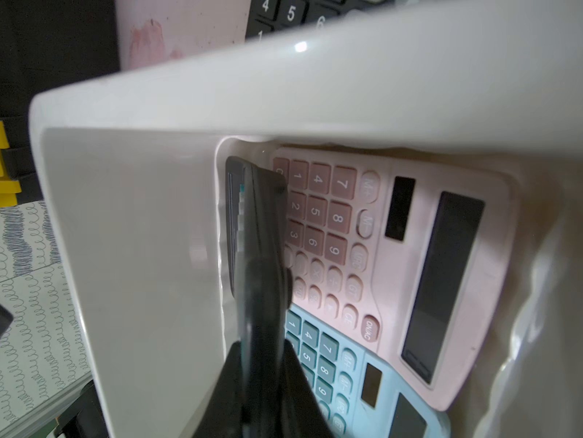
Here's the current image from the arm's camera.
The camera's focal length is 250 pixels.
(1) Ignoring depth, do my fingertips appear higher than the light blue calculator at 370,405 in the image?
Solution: Yes.
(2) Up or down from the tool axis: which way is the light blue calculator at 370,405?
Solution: Down.
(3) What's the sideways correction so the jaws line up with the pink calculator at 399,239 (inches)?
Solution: Right: 3.0 in.
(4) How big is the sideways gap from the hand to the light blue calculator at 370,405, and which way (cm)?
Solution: Right: 7.8 cm.
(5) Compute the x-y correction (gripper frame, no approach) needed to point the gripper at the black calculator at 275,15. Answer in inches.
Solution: Right: 0.4 in and up: 4.9 in.
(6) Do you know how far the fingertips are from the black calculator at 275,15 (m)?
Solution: 0.182 m.
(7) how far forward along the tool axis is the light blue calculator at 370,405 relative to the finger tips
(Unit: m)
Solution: 0.037 m.
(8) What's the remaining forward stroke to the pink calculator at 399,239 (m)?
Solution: 0.051 m.
